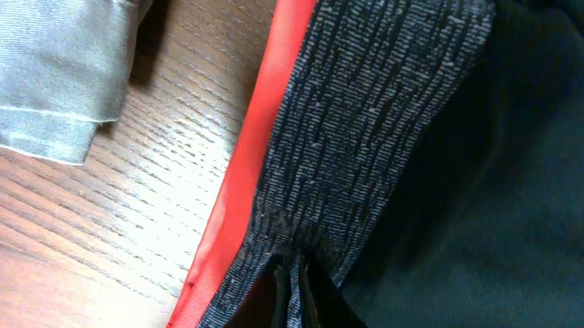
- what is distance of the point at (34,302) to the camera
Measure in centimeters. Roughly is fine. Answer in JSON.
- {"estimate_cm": 13}
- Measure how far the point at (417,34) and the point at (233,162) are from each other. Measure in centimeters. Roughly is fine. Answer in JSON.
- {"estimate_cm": 8}
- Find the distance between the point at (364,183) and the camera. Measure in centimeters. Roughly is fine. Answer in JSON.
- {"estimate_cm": 11}
